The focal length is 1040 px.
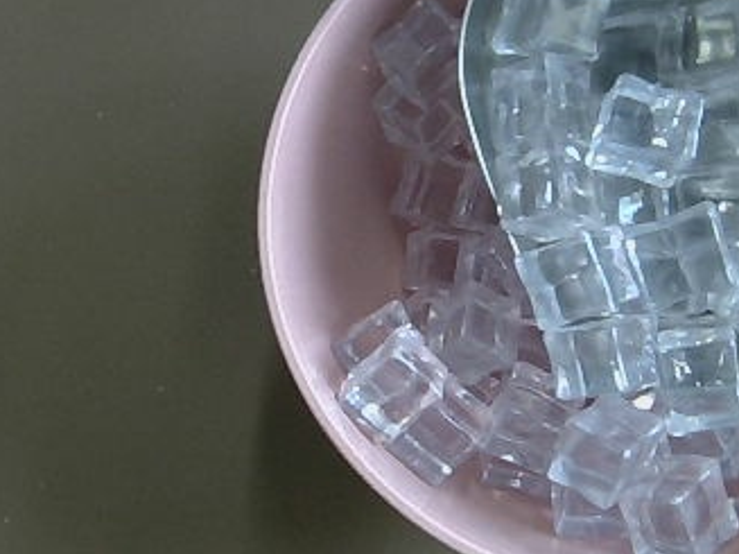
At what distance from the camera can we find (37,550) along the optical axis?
358 mm

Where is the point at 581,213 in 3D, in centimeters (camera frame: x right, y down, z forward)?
(5.8, -1.7, 29.1)

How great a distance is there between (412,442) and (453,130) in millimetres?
99

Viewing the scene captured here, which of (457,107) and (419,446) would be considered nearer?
(419,446)

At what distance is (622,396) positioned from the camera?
286 mm

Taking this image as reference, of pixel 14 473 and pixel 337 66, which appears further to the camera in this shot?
pixel 14 473

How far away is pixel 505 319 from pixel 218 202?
0.124 metres

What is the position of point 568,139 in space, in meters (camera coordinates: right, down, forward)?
(0.055, -0.038, 0.294)

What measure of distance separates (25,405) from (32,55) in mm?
132

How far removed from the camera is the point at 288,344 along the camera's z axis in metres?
0.273

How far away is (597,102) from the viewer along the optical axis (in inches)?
11.57

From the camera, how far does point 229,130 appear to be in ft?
1.272

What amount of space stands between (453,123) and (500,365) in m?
0.077

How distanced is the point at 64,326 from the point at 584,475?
0.633 ft

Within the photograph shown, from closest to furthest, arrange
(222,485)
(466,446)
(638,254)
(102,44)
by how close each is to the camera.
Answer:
(638,254) → (466,446) → (222,485) → (102,44)

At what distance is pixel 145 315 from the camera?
1.228 feet

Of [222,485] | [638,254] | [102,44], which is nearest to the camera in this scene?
[638,254]

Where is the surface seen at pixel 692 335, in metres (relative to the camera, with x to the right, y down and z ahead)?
(0.086, 0.016, 0.284)

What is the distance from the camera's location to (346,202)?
0.333 m

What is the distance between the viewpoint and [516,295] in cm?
31.3

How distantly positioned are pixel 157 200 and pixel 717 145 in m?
0.195

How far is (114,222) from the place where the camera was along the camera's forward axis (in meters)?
0.381

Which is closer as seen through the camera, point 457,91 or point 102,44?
point 457,91
